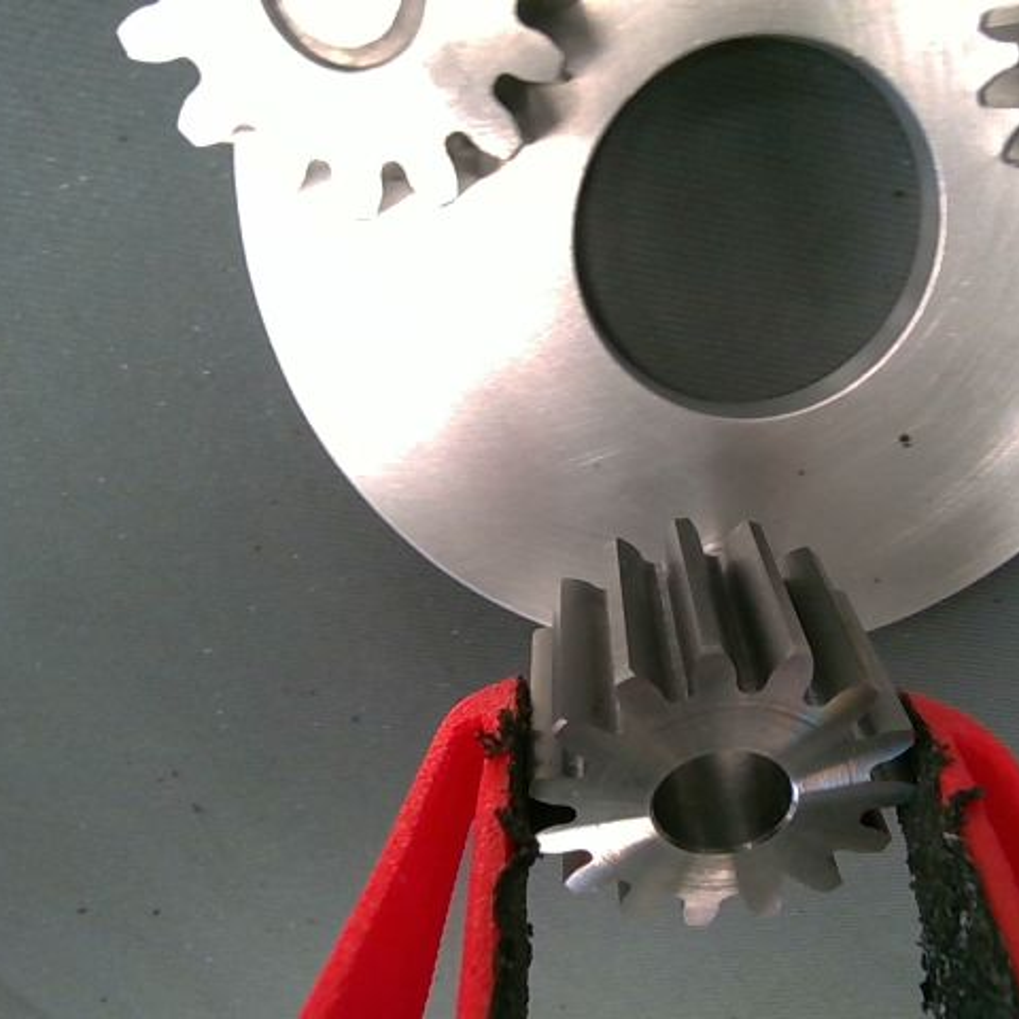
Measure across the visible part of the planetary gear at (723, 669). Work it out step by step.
Real size ≈ 4.0 cm
Edge pixels: (721, 545), (727, 898)
Size in the image = √((727 - 721)² + (898 - 545)²) = 353 px
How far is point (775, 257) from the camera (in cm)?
11.8
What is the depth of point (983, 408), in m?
0.124
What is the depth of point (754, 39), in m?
0.104
